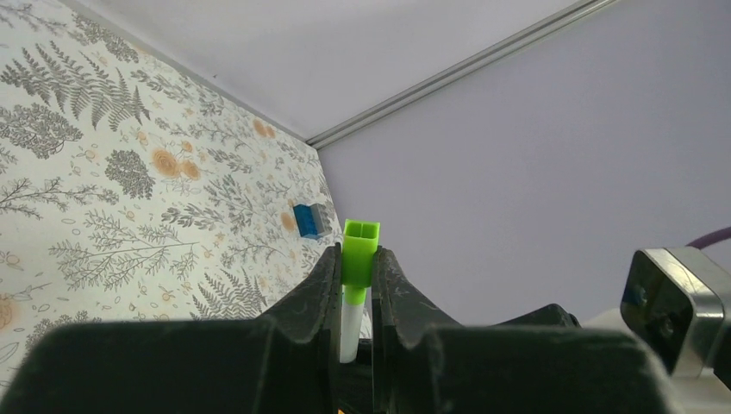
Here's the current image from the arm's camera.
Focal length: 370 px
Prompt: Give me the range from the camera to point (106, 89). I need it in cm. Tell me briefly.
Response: Around 43.2 centimeters.

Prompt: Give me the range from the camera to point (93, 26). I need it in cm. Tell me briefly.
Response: Around 45.2 centimeters.

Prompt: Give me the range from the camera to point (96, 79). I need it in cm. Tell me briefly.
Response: Around 42.6 centimeters.

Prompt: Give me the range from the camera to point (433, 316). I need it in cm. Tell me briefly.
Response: Around 7.9 centimeters.

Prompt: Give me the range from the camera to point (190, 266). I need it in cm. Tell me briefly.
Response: Around 44.6 centimeters.

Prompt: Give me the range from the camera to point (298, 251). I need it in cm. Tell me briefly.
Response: Around 69.5 centimeters.

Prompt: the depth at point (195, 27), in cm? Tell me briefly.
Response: Approximately 54.4 centimeters.

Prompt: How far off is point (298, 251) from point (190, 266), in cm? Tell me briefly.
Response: About 26.3 centimeters apart.

